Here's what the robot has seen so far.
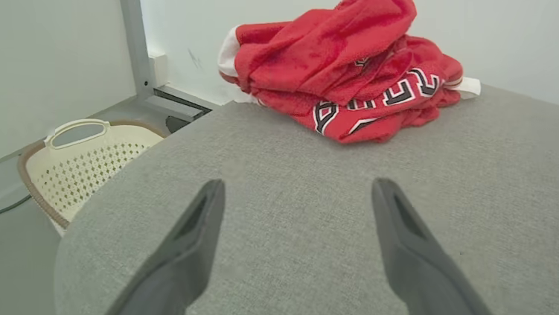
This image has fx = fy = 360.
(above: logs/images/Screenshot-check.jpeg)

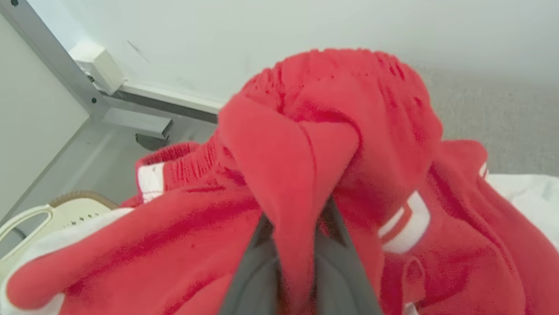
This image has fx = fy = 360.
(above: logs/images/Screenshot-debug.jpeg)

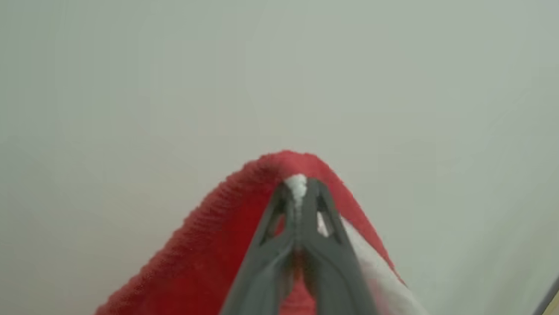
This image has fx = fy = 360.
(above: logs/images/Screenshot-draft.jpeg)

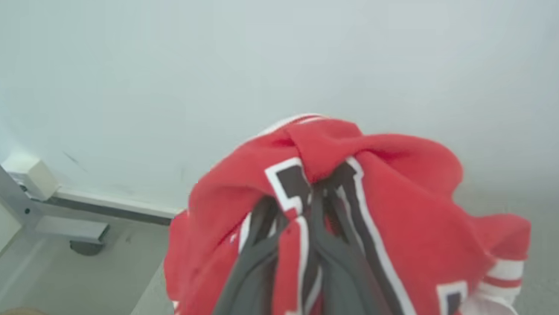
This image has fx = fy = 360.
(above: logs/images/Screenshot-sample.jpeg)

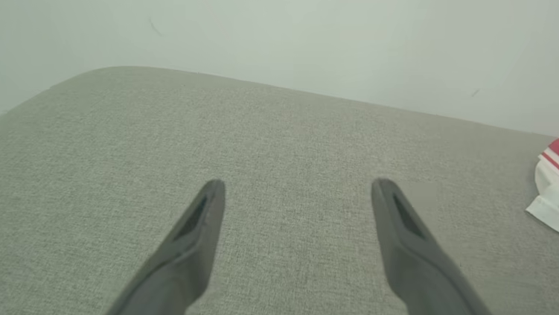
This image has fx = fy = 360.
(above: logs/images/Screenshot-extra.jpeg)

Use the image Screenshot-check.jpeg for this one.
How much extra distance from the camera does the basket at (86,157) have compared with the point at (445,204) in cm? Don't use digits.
Forty-seven centimetres

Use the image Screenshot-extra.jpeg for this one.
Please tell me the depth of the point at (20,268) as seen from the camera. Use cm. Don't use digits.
Twenty-one centimetres

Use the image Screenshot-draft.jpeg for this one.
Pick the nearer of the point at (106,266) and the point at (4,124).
The point at (4,124)

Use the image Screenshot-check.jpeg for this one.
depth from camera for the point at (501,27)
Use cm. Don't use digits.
Sixty-one centimetres

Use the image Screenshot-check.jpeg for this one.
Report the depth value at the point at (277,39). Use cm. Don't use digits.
Thirty-four centimetres

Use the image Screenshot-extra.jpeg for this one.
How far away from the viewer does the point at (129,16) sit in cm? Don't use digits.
Sixty-six centimetres

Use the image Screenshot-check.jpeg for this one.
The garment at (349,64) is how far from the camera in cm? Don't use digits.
Thirty-three centimetres

